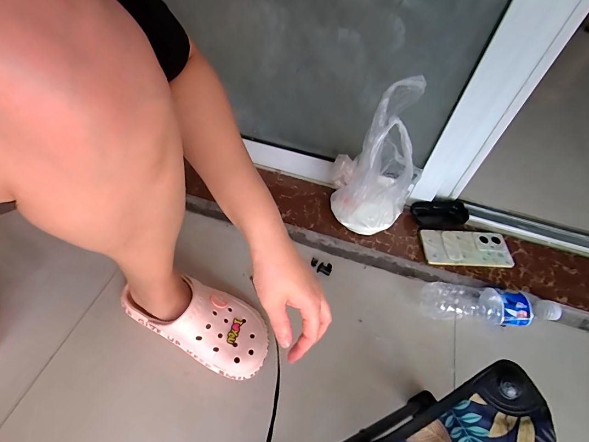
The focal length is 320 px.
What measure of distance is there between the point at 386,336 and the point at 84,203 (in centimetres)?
48.4

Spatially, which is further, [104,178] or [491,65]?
[491,65]

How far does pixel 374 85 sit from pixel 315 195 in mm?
247

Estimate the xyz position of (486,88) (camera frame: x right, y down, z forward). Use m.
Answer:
(0.286, -0.198, 0.476)

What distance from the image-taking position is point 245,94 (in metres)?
0.613

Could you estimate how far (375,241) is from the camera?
612 mm

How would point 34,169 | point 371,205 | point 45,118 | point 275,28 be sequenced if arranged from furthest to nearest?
1. point 371,205
2. point 275,28
3. point 34,169
4. point 45,118

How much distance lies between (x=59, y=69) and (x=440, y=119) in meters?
0.527

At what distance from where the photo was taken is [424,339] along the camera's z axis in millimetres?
526

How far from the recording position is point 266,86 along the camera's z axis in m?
0.588

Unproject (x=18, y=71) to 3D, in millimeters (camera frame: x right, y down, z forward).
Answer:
(-119, -64, 138)

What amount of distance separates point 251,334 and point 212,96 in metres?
0.336

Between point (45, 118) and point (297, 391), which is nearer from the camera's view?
point (45, 118)

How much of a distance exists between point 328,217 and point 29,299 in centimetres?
69.4

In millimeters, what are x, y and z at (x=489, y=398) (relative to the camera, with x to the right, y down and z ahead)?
(188, 172, 308)

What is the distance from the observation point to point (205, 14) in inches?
20.81

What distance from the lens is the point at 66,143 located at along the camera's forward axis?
164 mm

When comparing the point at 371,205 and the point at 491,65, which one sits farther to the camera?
the point at 371,205

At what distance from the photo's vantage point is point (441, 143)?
55.3 centimetres

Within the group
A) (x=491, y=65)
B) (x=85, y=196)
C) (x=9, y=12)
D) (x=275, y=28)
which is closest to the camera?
(x=9, y=12)

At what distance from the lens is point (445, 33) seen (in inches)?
18.18

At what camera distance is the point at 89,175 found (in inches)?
7.29
